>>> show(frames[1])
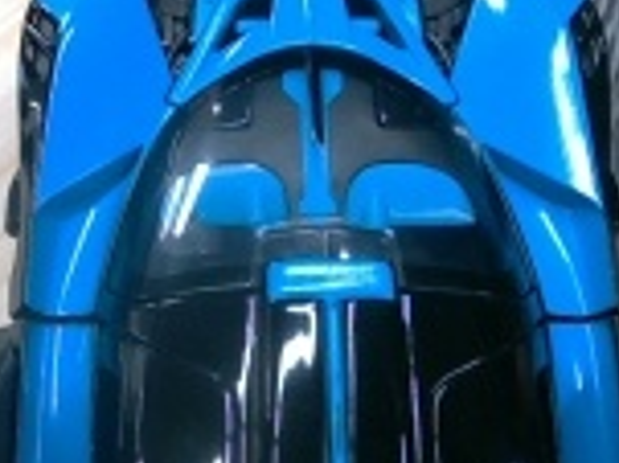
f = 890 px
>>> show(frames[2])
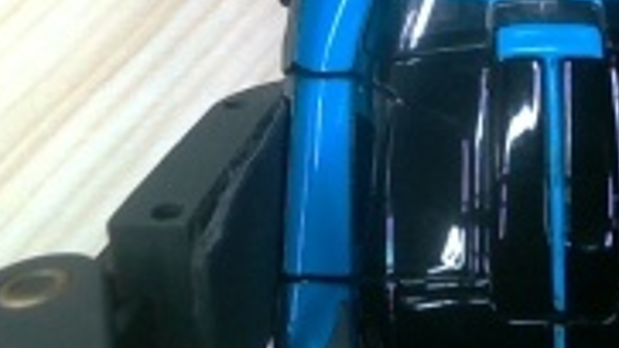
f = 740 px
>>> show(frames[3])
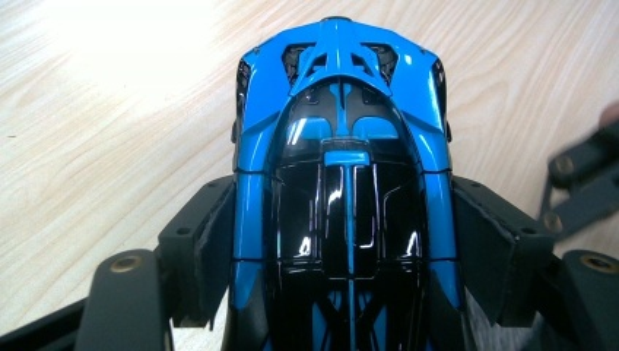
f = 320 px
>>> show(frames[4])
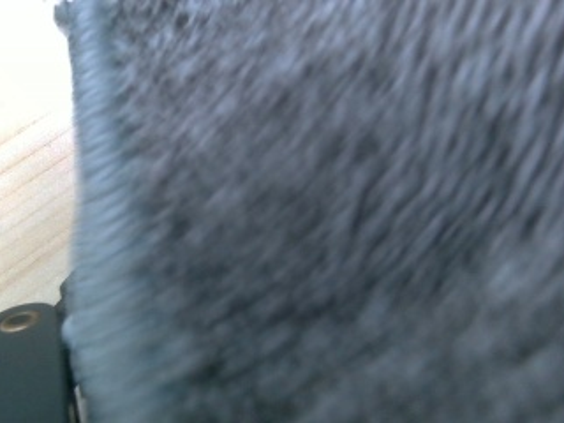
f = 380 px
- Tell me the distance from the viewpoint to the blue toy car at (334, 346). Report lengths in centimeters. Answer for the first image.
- 8.0 cm
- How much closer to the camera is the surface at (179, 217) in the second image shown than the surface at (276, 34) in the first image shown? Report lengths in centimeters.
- 2.3 cm
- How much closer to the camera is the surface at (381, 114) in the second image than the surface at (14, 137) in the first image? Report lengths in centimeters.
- 15.9 cm
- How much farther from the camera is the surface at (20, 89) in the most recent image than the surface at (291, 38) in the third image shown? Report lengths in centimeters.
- 4.3 cm
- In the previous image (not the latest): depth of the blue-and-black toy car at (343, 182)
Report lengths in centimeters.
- 7.9 cm
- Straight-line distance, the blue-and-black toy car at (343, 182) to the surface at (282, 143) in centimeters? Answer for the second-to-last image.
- 2.0 cm
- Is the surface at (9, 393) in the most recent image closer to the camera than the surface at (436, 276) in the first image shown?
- yes
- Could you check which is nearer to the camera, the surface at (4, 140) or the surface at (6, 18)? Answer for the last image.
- the surface at (4, 140)
